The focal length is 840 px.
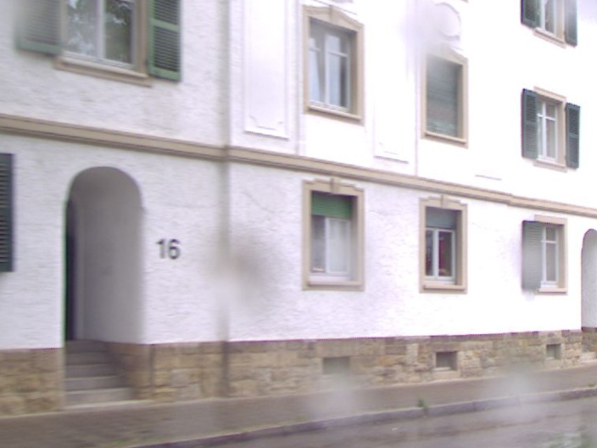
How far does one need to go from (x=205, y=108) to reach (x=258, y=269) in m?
2.62

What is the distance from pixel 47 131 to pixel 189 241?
269 centimetres

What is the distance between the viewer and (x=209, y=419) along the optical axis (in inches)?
436

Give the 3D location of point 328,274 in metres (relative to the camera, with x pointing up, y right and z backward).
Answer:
(-0.88, 0.55, -15.04)

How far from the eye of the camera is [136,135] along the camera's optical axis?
12603mm

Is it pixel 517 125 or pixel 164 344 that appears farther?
pixel 517 125

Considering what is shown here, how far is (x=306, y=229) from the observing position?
1447cm

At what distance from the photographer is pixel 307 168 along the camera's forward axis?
14562mm

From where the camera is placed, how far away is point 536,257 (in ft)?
63.4

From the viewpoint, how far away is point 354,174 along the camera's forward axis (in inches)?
604

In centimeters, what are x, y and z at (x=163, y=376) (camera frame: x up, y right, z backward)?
(-221, -202, -1263)

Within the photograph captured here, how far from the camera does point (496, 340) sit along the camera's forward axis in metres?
17.9

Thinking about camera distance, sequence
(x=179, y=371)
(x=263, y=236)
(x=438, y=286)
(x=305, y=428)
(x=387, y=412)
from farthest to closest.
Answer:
1. (x=438, y=286)
2. (x=263, y=236)
3. (x=179, y=371)
4. (x=387, y=412)
5. (x=305, y=428)

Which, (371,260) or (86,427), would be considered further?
(371,260)

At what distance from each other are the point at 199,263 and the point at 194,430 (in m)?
3.57

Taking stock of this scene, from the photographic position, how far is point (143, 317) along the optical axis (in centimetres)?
1264

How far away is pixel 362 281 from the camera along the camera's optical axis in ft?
50.1

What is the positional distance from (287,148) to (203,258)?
2411 millimetres

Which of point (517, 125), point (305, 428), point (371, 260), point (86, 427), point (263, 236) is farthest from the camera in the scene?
point (517, 125)

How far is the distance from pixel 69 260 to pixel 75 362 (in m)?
2.12

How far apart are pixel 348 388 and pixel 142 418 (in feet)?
15.2

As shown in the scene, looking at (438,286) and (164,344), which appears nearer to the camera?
(164,344)

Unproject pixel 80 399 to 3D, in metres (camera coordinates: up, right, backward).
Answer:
(-2.43, -3.13, -12.07)
